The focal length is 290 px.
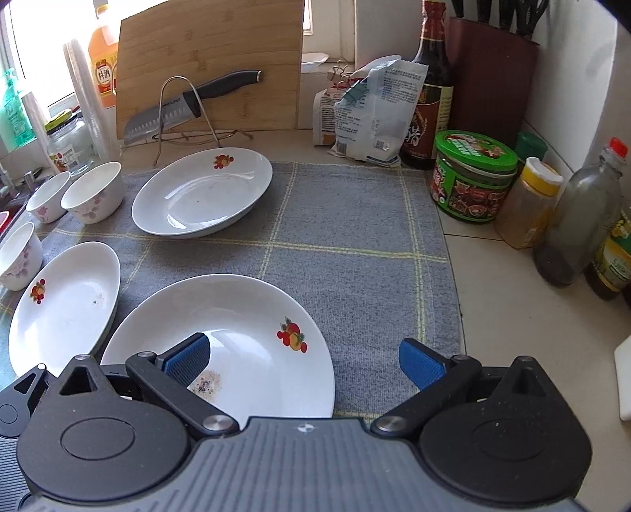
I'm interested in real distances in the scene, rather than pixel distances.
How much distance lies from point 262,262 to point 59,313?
25.0cm

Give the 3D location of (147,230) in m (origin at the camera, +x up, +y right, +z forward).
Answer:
(0.043, -0.168, 0.278)

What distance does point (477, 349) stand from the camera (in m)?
0.21

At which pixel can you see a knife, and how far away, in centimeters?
(189, 102), 35.8 centimeters

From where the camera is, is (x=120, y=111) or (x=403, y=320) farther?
(x=120, y=111)

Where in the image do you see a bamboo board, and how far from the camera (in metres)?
(208, 59), 0.330 metres

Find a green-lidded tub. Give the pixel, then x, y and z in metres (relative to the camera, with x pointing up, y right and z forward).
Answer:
[473,177], at (0.097, 0.174, 0.257)

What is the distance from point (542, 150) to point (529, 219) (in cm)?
8.8

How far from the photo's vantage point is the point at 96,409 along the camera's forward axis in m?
0.05

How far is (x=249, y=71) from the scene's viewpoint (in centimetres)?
31.2

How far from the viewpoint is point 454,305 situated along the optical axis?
234mm

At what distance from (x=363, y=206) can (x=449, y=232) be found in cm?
10.2

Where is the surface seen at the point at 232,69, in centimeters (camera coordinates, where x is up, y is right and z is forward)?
(28.4, -10.3, 33.3)

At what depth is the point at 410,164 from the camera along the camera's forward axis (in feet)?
1.24

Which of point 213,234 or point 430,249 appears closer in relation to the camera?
point 430,249

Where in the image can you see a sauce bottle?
[429,86]

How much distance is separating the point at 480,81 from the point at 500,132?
7.7 centimetres

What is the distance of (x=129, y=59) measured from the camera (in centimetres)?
34.5

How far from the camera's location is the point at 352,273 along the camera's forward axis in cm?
26.5

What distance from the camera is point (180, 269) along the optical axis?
28.1cm

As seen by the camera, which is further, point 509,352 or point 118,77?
point 118,77
